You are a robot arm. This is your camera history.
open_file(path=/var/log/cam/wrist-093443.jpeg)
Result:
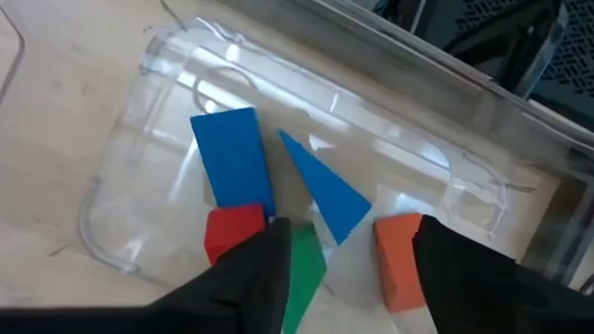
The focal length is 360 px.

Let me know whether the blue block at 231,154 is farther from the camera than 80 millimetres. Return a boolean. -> True
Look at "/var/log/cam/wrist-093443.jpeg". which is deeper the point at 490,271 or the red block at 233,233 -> The red block at 233,233.
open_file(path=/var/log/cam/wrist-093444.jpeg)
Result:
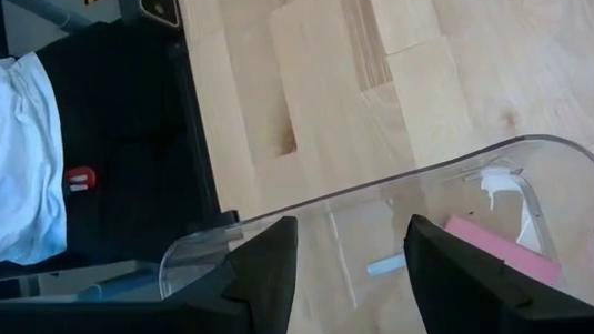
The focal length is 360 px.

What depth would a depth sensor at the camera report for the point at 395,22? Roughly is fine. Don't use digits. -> Two hundred eighty-five millimetres.
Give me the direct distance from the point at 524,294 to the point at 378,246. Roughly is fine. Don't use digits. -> Two hundred thirty-five millimetres.
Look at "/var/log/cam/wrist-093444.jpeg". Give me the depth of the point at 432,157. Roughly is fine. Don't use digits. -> Two hundred seventy-two millimetres.
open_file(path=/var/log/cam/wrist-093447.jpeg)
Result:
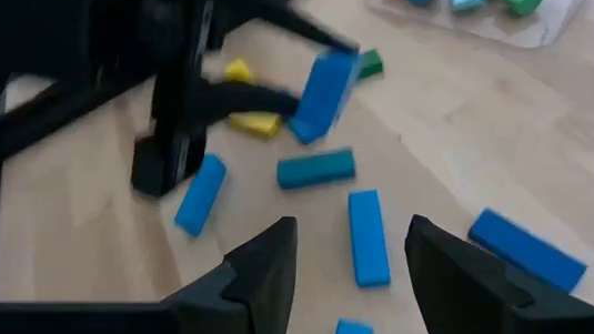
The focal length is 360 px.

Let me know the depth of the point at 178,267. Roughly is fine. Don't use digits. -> Three hundred thirty-two millimetres.
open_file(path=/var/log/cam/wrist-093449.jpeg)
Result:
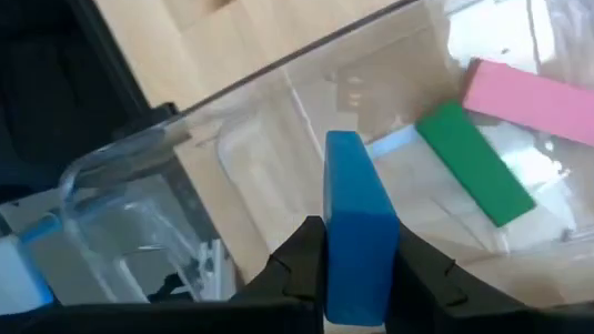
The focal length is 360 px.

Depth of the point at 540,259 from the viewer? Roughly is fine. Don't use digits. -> Two hundred fourteen millimetres.
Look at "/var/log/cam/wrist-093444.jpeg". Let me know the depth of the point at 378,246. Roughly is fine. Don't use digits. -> Two hundred eighty-eight millimetres.
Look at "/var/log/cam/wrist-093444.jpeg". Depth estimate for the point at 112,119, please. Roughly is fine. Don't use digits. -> Six hundred fifty-five millimetres.
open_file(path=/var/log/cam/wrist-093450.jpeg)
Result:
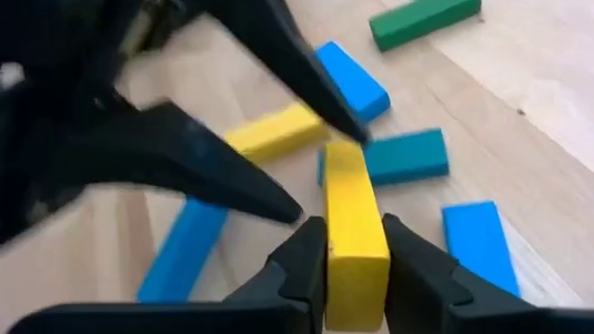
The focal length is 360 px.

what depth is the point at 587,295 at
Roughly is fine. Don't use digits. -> One hundred forty millimetres.
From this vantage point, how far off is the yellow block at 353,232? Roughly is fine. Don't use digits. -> Eighty-eight millimetres.
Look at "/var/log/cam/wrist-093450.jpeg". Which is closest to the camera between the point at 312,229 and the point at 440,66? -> The point at 312,229.
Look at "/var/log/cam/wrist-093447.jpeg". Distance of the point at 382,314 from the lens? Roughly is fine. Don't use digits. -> Two hundred fifty-seven millimetres.
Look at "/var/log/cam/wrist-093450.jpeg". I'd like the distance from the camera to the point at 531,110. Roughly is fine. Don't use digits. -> One hundred ninety-three millimetres.
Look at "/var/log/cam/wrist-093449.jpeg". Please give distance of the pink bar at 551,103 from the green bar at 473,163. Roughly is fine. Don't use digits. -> Forty-six millimetres.
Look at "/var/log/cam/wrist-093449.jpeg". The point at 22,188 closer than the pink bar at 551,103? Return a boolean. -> False
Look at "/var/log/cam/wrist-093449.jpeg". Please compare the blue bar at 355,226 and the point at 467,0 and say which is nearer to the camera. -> The blue bar at 355,226.
